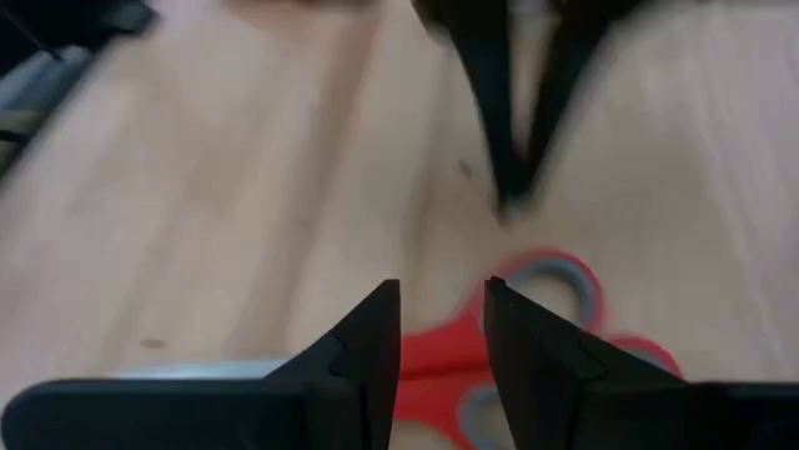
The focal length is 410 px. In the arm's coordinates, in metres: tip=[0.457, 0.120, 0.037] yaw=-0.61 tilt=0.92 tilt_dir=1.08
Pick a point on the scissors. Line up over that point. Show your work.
Scissors: at (445, 388)
Where the gripper would land: (448, 337)
Gap right in the picture ≈ -0.002 m
Gap up in the picture ≈ -0.016 m
Picture right, in the arm's axes = (cos(yaw), sin(yaw)) = (cos(-0.61), sin(-0.61)) = (0.820, -0.573)
Picture up, in the arm's axes = (-sin(yaw), cos(yaw)) = (0.573, 0.820)
Move = gap right × picture right + gap up × picture up = -0.002 × (0.820, -0.573) + (-0.016) × (0.573, 0.820) = (-0.011, -0.012) m
Target = tip + move = (0.457, 0.120) + (-0.011, -0.012) = (0.446, 0.108) m
Length of the move = √((-0.011)² + (-0.012)²) = 0.016 m
Lined up to begin with (within 0.02 m)? 0.016 < 0.02, so yes
